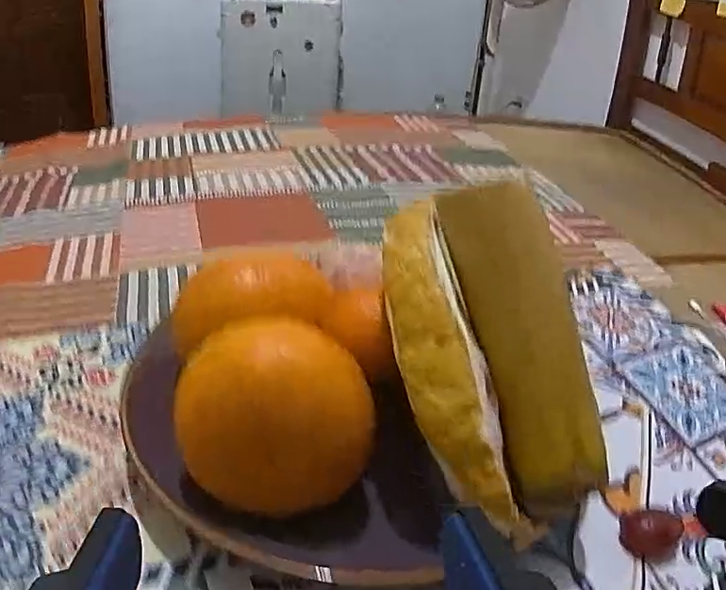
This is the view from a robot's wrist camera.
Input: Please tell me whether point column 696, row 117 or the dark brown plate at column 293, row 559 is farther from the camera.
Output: Point column 696, row 117
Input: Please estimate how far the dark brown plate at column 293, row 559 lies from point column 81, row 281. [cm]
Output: 60.1 centimeters
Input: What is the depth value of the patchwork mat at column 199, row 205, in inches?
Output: 33.4 inches
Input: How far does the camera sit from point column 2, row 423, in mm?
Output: 223 millimeters
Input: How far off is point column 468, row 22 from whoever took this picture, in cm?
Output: 212.3 centimeters
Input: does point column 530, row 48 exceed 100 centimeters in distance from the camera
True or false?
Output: True
